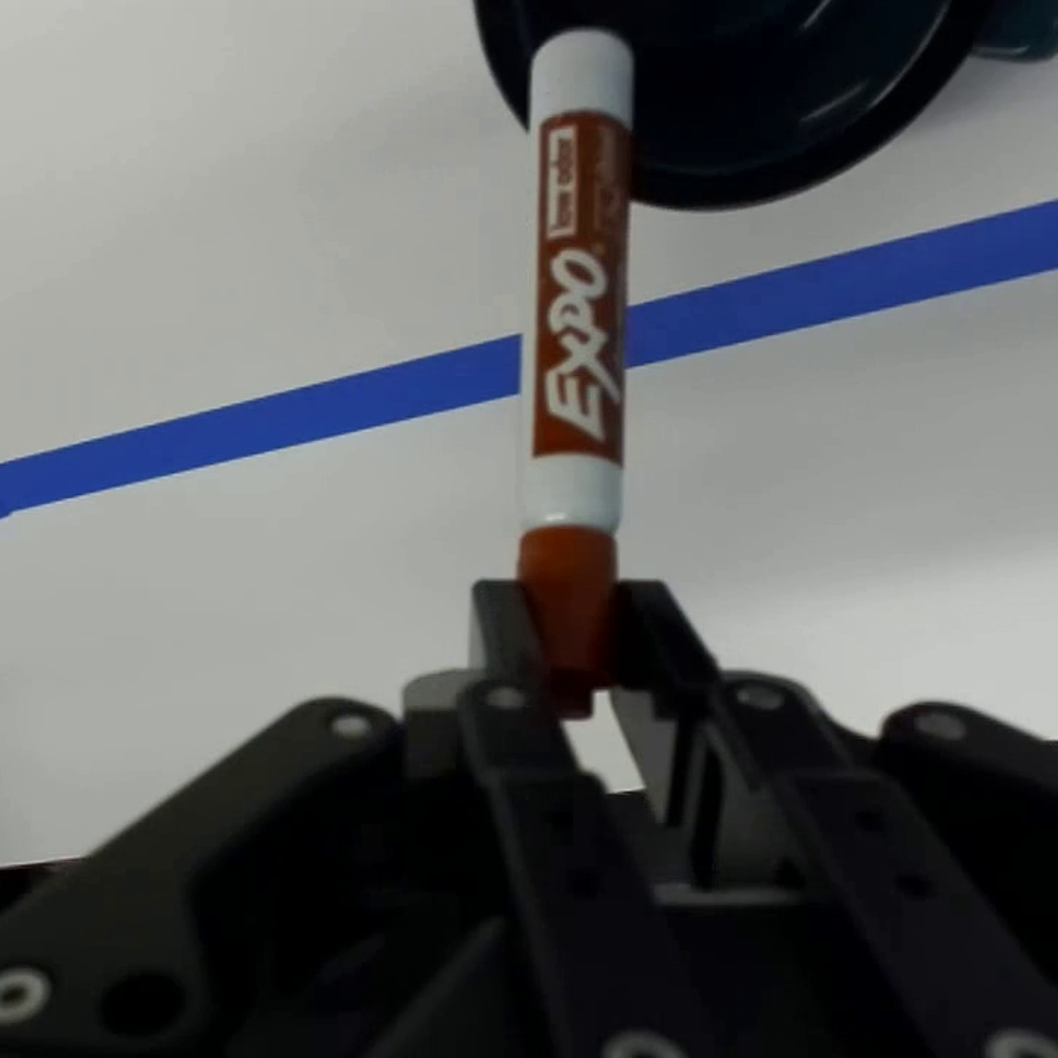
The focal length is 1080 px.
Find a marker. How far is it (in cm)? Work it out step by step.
Pixel: (579, 63)
Endpoints: (523, 370), (624, 373)
Apparent span = sqrt((624 - 523)^2 + (373 - 370)^2) = 101 px
Real span: about 1.7 cm
Depth = focal length * real span / apparent span = 1080 * 1.7 / 101 = 18.2 cm
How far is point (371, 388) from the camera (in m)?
0.393
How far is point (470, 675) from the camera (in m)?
0.142
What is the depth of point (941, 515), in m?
0.402
